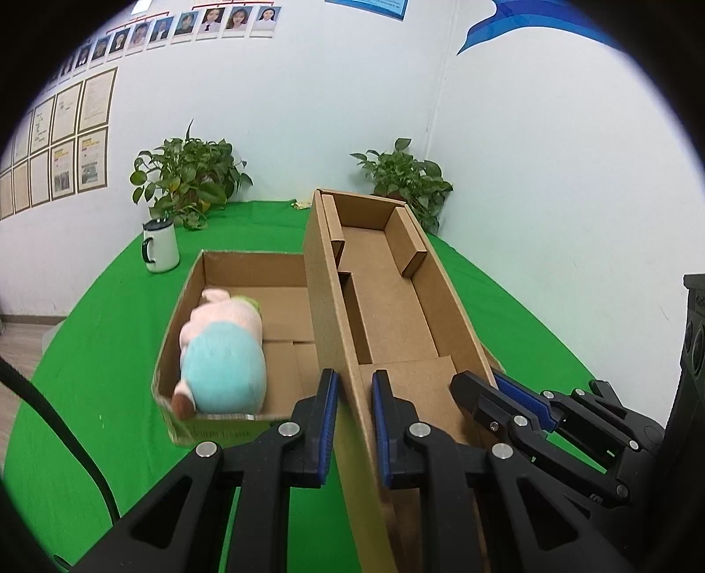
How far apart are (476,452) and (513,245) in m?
0.89

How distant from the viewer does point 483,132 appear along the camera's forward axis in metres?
0.81

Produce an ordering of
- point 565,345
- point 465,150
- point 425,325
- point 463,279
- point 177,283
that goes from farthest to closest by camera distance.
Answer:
1. point 465,150
2. point 463,279
3. point 565,345
4. point 177,283
5. point 425,325

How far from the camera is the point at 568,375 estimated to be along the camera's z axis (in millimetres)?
468

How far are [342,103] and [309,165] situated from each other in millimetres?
343

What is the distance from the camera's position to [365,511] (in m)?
0.08

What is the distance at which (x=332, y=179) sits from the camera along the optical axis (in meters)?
1.20

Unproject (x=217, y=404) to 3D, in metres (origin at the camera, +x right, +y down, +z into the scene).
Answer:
(-0.129, 0.093, 0.219)

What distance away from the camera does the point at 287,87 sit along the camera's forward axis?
88.0cm

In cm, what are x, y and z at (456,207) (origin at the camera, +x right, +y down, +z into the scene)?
(42.7, -41.0, 102.9)

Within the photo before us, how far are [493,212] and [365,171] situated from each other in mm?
666

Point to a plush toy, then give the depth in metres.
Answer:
(222, 353), 0.239 metres

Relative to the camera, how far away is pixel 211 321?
0.921 feet

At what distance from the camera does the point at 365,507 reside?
0.08m

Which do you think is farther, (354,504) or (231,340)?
(231,340)

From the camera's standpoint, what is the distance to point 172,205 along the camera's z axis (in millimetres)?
697

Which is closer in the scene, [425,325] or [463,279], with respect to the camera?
[425,325]

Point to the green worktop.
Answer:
(88, 353)

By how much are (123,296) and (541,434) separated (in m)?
0.65

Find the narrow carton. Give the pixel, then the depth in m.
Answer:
(388, 309), 0.170 m
